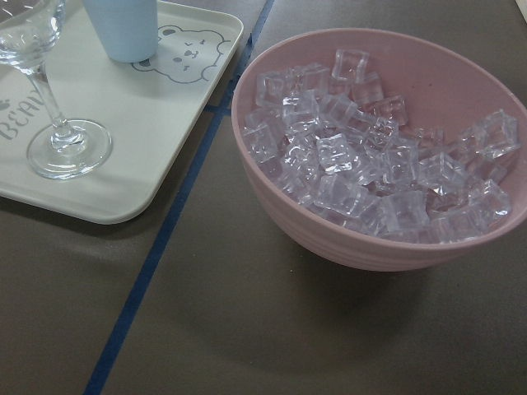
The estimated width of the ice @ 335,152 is twenty-five millimetres.
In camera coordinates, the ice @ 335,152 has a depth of two hundred fifty-seven millimetres.
